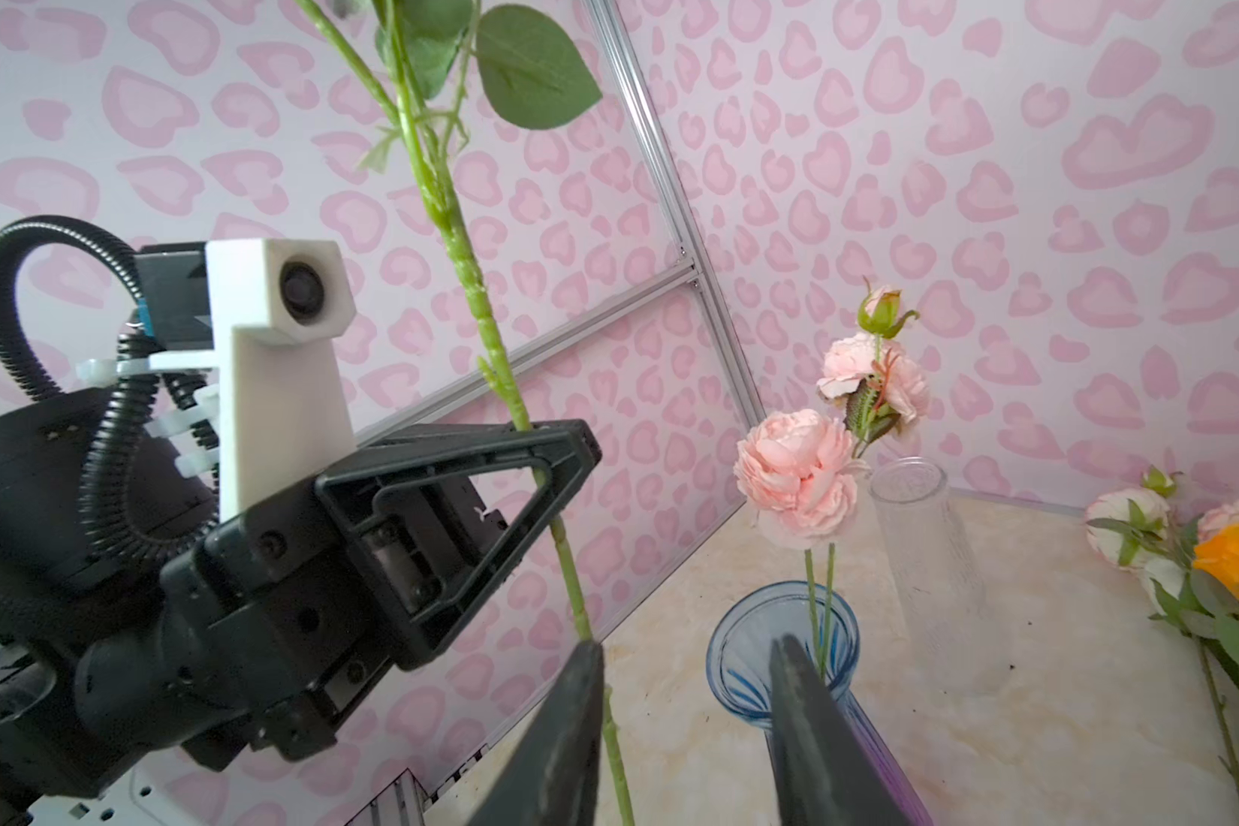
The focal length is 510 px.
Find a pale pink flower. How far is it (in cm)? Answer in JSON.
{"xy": [794, 467], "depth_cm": 27.0}
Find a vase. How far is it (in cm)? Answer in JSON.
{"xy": [954, 624], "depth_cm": 44.2}
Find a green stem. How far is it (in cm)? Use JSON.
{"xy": [1235, 771], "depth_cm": 33.6}
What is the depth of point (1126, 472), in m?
0.561
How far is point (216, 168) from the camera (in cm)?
56.5
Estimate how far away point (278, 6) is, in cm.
59.4
